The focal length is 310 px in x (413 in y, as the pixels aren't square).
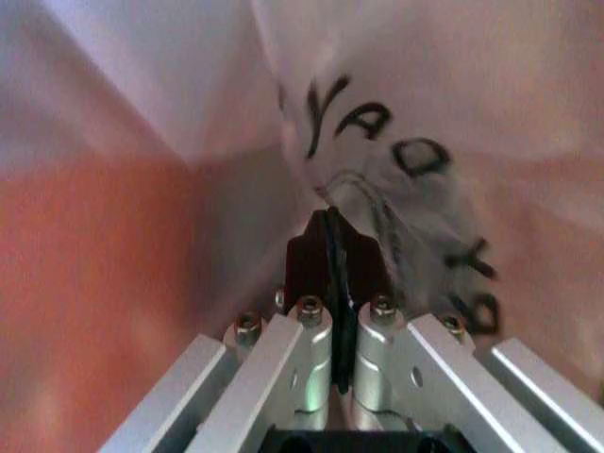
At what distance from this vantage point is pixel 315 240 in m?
0.12
